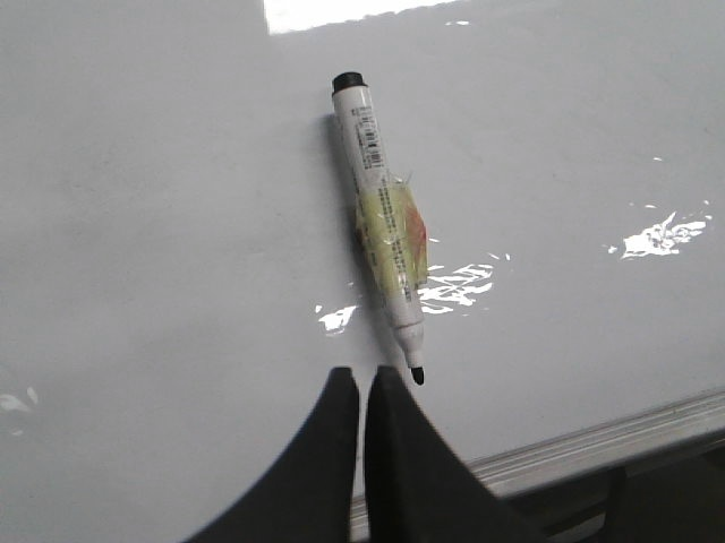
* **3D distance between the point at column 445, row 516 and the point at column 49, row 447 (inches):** 8.5
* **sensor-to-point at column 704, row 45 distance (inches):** 10.9
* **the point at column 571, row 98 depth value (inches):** 10.4
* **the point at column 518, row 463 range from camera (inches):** 9.9
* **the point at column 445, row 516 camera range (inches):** 2.6
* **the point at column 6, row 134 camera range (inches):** 9.0
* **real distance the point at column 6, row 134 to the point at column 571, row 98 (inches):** 9.7
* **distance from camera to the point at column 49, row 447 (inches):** 8.9
